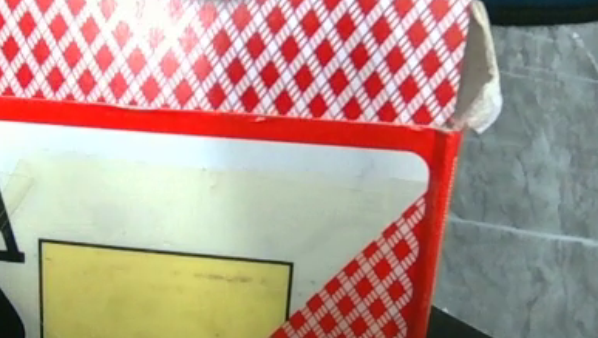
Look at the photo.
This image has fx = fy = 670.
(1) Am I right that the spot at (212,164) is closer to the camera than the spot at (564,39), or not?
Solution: yes
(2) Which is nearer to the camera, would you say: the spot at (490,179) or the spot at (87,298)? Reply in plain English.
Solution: The spot at (87,298) is closer.
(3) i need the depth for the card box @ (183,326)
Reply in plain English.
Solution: Somewhere near 0.081 metres.
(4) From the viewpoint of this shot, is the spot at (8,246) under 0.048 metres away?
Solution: no
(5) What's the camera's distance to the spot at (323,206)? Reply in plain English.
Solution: 0.077 metres.
